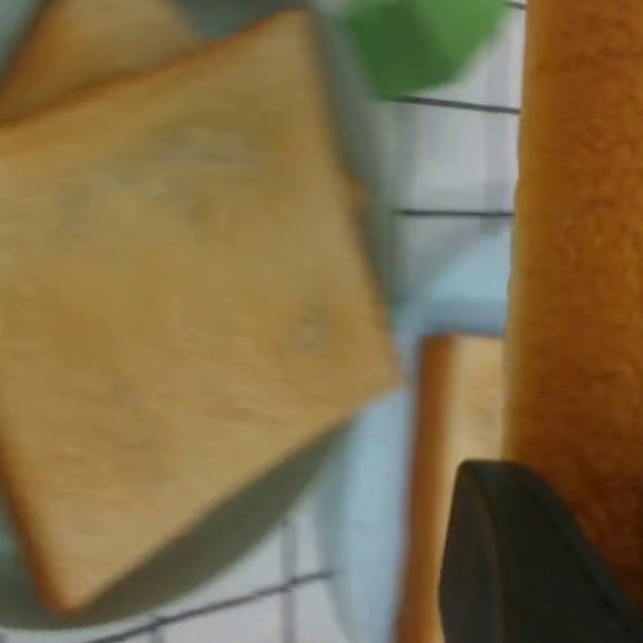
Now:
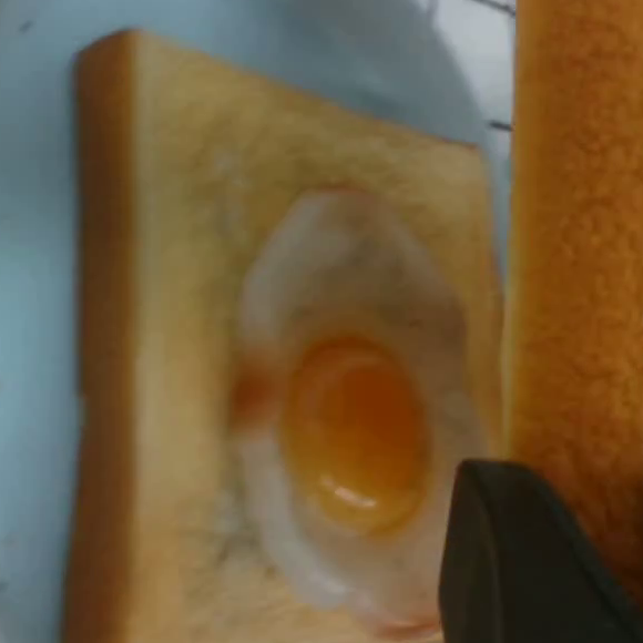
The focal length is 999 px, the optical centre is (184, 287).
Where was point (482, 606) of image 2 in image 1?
on the gripper
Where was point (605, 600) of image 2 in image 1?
on the gripper
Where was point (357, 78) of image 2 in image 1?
hidden
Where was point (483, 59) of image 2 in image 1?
hidden
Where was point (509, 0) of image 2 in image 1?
out of view
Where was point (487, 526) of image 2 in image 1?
on the gripper
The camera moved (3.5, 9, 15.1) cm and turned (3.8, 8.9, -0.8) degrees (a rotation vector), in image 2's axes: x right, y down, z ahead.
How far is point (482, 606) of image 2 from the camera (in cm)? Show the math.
Match in image 1: it moves with the camera, so can't triangulate
Estimated depth ≈ 10.1 cm
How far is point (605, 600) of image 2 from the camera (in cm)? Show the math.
Match in image 1: it moves with the camera, so can't triangulate
Estimated depth ≈ 8.9 cm
